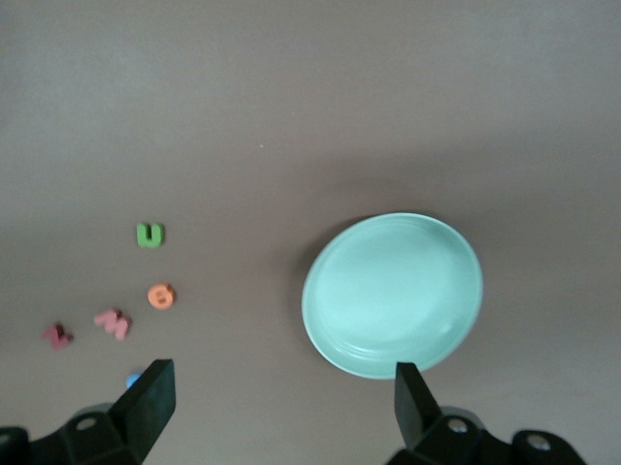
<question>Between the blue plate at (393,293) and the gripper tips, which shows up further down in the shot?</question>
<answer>the gripper tips</answer>
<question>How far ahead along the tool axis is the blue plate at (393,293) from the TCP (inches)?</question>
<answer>about 10.2 inches</answer>
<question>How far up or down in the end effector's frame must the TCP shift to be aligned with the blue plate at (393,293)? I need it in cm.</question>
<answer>3.8 centimetres down</answer>
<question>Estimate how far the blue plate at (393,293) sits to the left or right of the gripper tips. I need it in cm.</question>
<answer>10.5 centimetres right</answer>
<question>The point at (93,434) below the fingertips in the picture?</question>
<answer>yes</answer>
